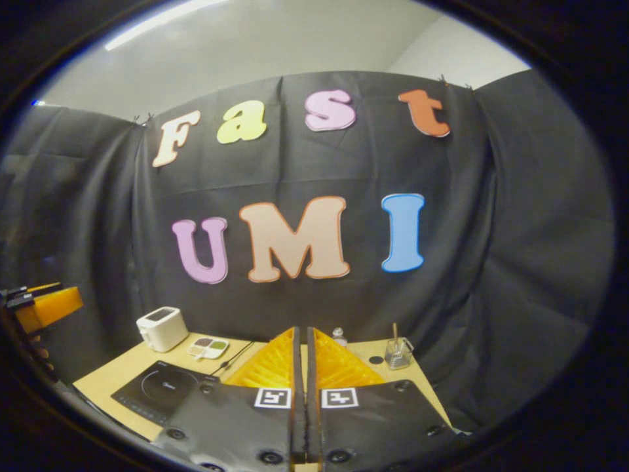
Between the point at x=272, y=347 and the point at x=350, y=291, what's closest to the camera?

The point at x=272, y=347, it seems.

distance the point at x=388, y=267 and the point at x=272, y=347
I need it in meters.

Estimated: 0.674 m.

I need the actual distance from the point at x=198, y=173 to the point at x=232, y=109, not the on-screen one. I need it in meters.

About 0.368 m apart.

Find the distance between the point at x=388, y=267 and the camera. I need it in meters.

0.711 m or so.

